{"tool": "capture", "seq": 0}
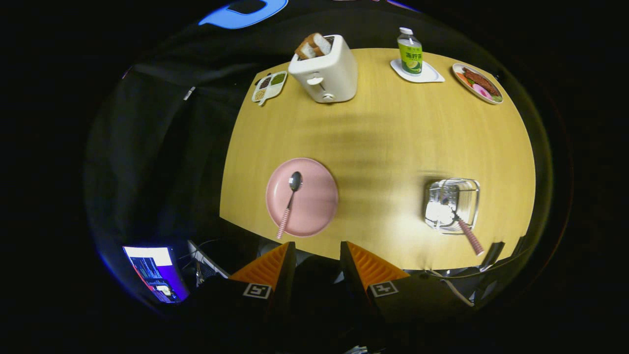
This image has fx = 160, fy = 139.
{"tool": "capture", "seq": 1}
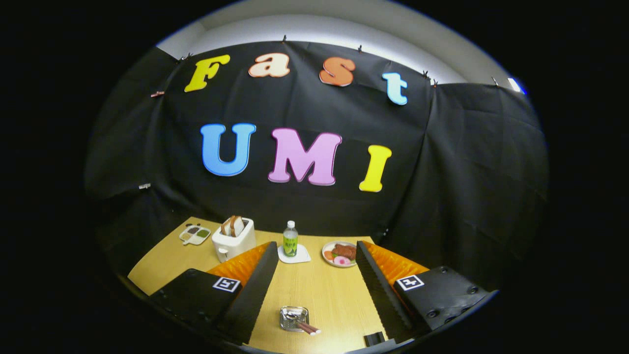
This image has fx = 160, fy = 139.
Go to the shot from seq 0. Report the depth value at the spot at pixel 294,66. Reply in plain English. The camera is 276 millimeters from the spot at pixel 294,66.
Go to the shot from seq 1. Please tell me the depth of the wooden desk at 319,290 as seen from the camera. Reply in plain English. Roughly 484 millimeters.
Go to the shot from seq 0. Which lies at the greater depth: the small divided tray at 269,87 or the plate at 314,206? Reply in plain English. The small divided tray sits farther back.
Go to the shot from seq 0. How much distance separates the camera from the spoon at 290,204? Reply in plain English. The camera is 410 millimeters from the spoon at 290,204.
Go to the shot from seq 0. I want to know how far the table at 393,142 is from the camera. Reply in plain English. I'd estimate 326 millimeters.
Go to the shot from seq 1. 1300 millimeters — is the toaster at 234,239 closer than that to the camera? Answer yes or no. Yes.
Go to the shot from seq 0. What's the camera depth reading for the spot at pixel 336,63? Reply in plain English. Roughly 241 millimeters from the viewpoint.
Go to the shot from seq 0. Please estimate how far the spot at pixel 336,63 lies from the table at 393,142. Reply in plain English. Around 238 millimeters.
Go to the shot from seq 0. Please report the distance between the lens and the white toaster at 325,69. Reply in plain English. The camera is 252 millimeters from the white toaster at 325,69.
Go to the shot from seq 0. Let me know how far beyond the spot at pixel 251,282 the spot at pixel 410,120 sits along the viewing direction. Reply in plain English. Roughly 236 millimeters.
